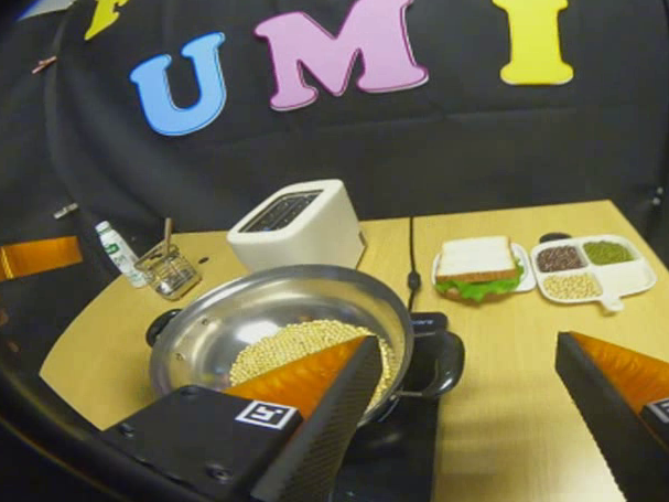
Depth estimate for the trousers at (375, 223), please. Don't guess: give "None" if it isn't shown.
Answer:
None
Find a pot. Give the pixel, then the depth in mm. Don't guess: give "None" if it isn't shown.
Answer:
(269, 322), 371 mm
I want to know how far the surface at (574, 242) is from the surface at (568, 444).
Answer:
348 mm
